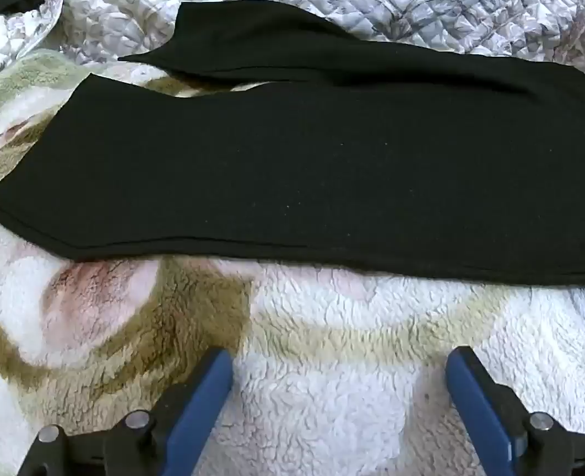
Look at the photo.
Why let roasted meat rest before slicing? Resting helps the meat keep its juices, so less runs out when it is cut.
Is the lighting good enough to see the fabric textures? Yes, the light is even enough to show the fuzzy texture of the blanket, though the dark cloth shows little detail.
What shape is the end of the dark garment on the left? Wide, with a slanted straight edge
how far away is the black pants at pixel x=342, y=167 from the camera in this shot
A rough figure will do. about 18 cm
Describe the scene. A dark piece of clothing, which looks like a pair of pants, lies across a soft, fuzzy blanket with a pale floral pattern. Shiny, crinkled silvery material is visible behind it. Two gripper fingers reach in from the bottom of the view.
